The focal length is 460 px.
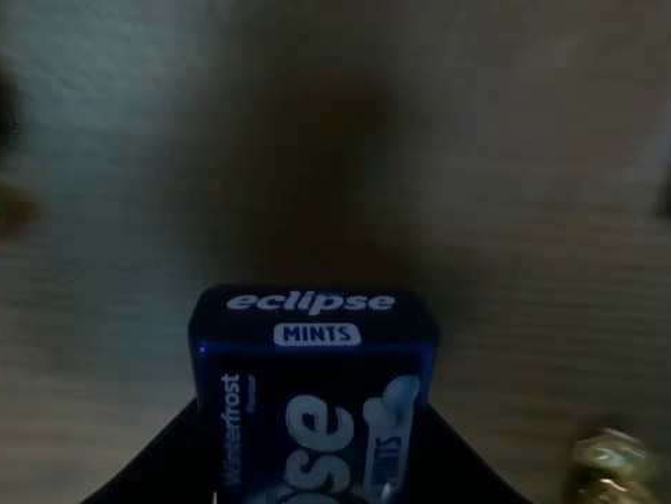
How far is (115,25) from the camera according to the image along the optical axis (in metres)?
0.079

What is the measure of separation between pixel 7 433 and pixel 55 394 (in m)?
0.018

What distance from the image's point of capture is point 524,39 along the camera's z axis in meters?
0.089

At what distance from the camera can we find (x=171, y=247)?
9.7 centimetres

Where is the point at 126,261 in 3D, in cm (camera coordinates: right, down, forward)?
(-4.5, 0.2, 9.7)

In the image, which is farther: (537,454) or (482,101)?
(537,454)

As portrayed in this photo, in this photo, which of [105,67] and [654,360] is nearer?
[105,67]

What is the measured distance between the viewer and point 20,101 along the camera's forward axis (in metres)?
0.083

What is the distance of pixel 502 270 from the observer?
0.351ft

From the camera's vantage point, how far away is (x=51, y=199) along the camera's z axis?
8.9 cm

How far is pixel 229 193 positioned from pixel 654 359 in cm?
11.5

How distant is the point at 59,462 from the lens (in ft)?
0.375

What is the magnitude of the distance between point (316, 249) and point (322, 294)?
31 mm

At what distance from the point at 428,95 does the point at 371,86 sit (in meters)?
0.012

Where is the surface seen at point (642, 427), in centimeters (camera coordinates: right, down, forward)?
(8.7, 5.0, 13.1)

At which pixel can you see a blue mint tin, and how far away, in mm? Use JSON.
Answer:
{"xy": [313, 399], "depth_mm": 63}

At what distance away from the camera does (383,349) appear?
0.062 m
